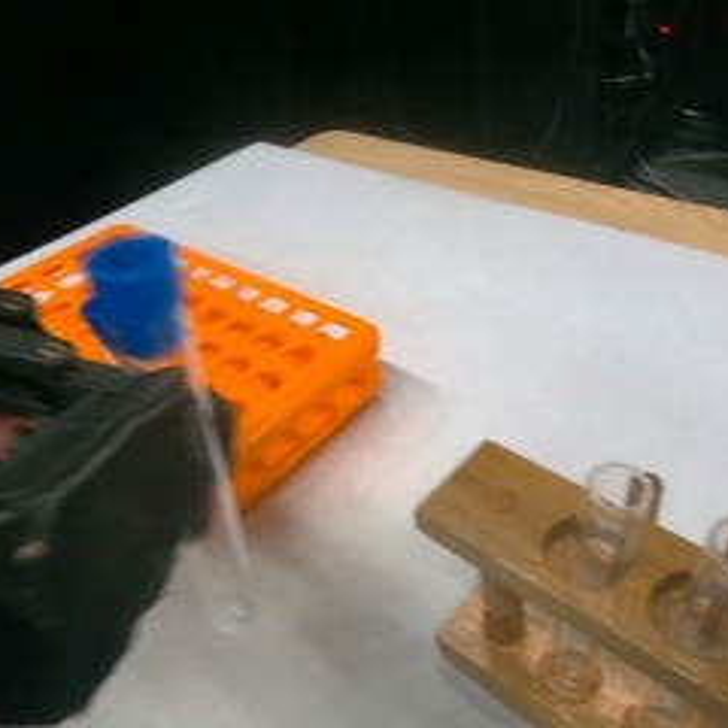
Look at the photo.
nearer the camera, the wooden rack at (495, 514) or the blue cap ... The blue cap.
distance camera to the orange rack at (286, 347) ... 317 mm.
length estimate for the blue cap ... 21 mm.
